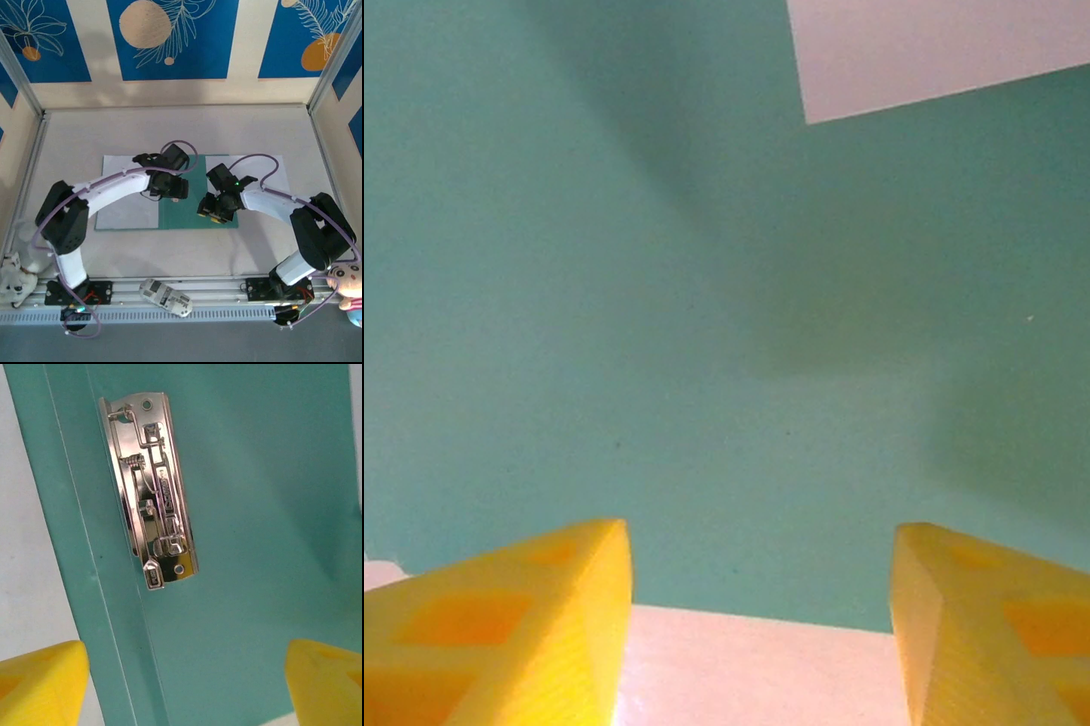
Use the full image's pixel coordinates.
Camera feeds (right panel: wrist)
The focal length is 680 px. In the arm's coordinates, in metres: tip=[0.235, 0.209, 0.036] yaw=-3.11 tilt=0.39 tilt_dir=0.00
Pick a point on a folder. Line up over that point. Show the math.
Folder: at (637, 295)
Where the gripper would land: (815, 456)
Offset right in the picture ≈ -0.032 m
Offset up in the picture ≈ 0.024 m
Picture right, in the arm's axes = (cos(yaw), sin(yaw)) = (cos(-3.11), sin(-3.11)) = (-1.000, -0.032)
Picture up, in the arm's axes = (-sin(yaw), cos(yaw)) = (0.032, -1.000)
Move = offset right · picture right + offset up · picture up = -0.032 · (-1.000, -0.032) + 0.024 · (0.032, -1.000) = (0.033, -0.023) m
Target = tip + move = (0.235, 0.209) + (0.033, -0.023) = (0.268, 0.186) m
Length of the move = √(0.033² + (-0.023)²) = 0.040 m
Lined up to begin with (within 0.02 m)? 0.040 ≥ 0.02, so no
